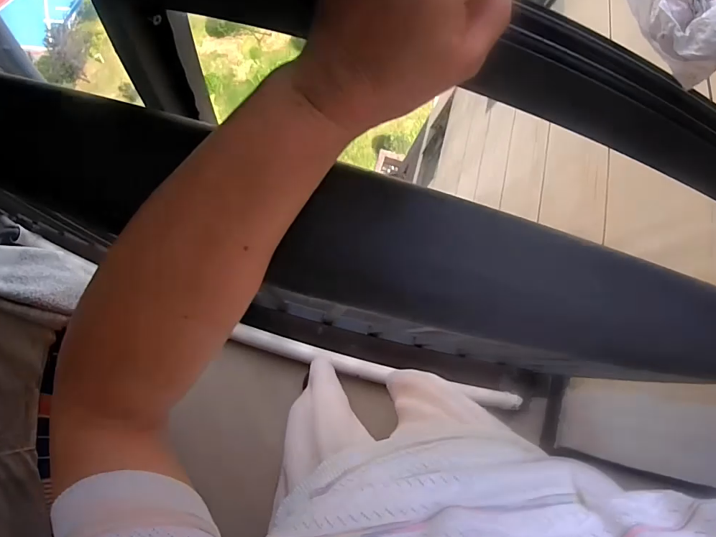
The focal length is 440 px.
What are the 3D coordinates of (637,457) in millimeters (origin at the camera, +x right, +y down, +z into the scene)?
(599, 441, 783)

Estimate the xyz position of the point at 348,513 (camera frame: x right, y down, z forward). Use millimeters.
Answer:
(-14, 152, 248)

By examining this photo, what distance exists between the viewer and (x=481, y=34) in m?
0.167

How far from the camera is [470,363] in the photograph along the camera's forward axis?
1217 millimetres

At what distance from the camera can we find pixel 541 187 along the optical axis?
2.031m

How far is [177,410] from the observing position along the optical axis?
1066 millimetres

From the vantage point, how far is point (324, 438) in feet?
1.753

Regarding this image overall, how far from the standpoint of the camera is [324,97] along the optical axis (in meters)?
0.175

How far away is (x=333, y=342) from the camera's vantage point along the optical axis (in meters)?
1.150

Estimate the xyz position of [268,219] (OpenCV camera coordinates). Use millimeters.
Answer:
(-39, -21, 190)

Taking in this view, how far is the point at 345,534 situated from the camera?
23.1cm

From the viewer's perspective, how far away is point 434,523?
0.737 ft
